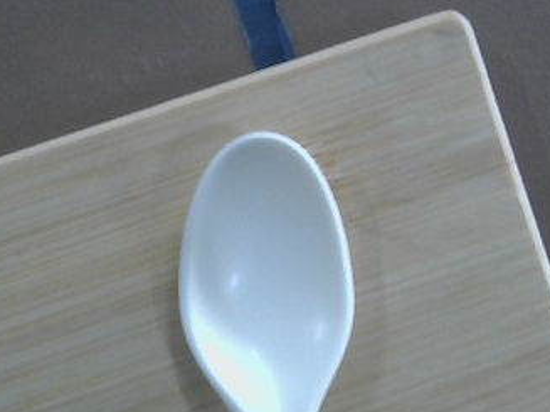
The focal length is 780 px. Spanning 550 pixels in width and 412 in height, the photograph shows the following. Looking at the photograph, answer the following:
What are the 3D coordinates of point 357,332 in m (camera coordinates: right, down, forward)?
(0.017, 0.025, 0.158)

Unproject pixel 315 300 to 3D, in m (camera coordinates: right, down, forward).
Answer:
(0.008, 0.018, 0.148)

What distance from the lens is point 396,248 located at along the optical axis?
0.159 metres

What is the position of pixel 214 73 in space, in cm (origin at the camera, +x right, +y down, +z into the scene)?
(-1.3, -2.9, 17.2)

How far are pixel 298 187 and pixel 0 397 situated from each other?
71 mm

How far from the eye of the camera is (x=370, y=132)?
0.523ft

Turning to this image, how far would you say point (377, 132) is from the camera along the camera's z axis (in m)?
0.160

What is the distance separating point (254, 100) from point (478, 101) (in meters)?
0.046

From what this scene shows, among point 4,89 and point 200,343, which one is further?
point 4,89

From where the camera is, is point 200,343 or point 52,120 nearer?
point 200,343

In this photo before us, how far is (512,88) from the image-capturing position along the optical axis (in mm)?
179

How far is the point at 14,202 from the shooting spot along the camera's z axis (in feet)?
0.502

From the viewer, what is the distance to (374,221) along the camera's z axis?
6.26 inches

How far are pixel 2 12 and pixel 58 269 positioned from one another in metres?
0.059

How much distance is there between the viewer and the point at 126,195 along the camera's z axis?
155 millimetres

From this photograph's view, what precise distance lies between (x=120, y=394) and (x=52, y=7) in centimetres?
8.4

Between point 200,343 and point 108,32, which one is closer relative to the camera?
point 200,343

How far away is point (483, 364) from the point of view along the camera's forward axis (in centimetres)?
16.0

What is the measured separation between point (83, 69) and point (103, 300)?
52mm

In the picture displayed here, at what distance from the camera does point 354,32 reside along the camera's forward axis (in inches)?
6.92

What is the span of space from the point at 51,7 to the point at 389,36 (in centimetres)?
7.3
